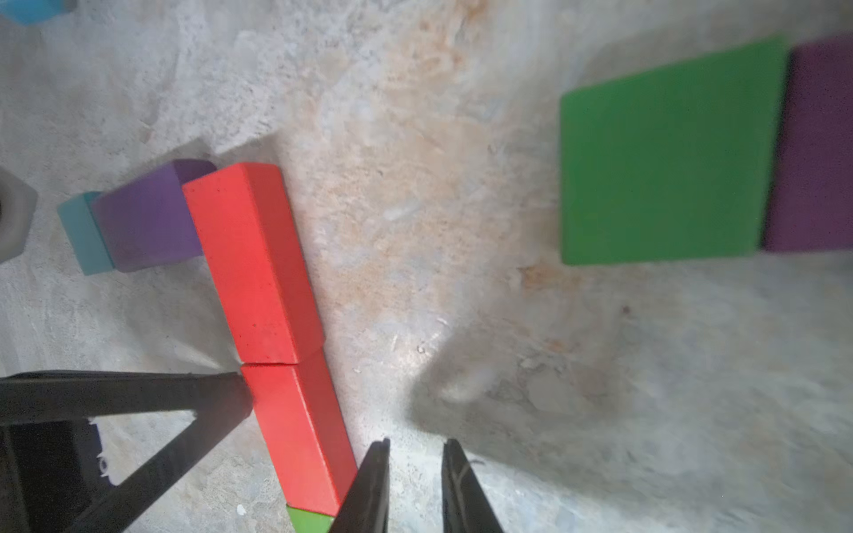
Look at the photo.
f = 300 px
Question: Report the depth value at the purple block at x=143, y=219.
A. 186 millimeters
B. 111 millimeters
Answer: B

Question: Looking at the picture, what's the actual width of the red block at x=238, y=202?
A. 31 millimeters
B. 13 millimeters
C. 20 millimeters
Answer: A

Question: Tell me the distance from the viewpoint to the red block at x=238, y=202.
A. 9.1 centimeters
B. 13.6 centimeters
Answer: A

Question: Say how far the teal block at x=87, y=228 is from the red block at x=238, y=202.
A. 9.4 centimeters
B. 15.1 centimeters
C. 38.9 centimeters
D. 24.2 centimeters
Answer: A

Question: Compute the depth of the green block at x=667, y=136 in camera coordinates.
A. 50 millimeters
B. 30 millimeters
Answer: A

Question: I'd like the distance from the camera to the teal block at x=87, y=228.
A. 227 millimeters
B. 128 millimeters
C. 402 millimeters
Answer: B

